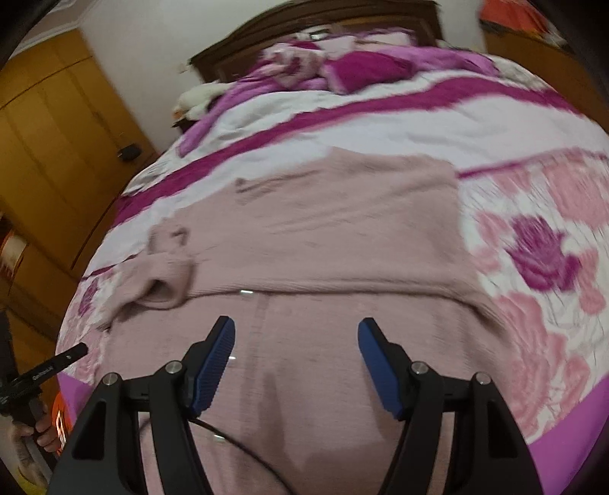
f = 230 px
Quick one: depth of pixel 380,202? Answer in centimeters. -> ~21.4 centimeters.
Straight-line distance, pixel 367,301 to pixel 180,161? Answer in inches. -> ~29.9 inches.
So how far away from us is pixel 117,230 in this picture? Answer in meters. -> ~0.563 meters.
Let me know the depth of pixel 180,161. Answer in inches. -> ~26.4 inches.
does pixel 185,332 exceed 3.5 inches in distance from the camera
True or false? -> True.
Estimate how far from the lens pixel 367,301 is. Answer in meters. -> ~0.170 meters.
